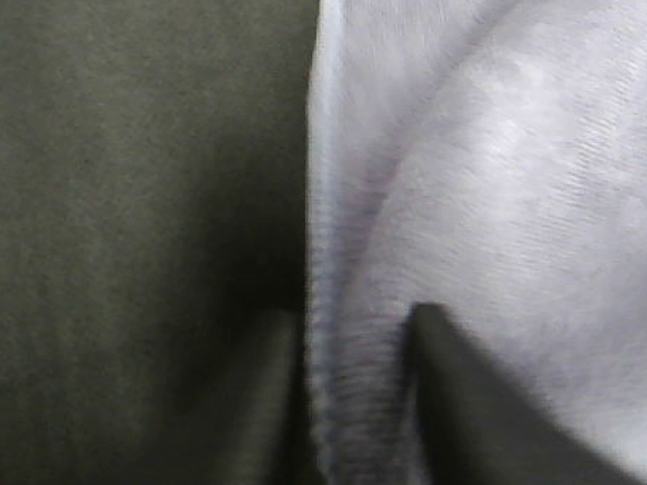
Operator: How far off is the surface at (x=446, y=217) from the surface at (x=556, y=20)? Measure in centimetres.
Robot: They're about 6.4 centimetres apart.
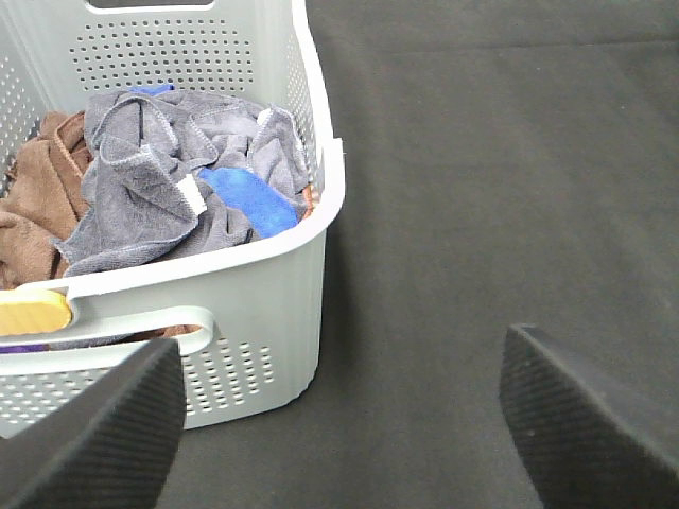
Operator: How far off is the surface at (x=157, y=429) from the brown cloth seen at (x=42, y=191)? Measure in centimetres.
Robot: They're about 36.6 centimetres apart.
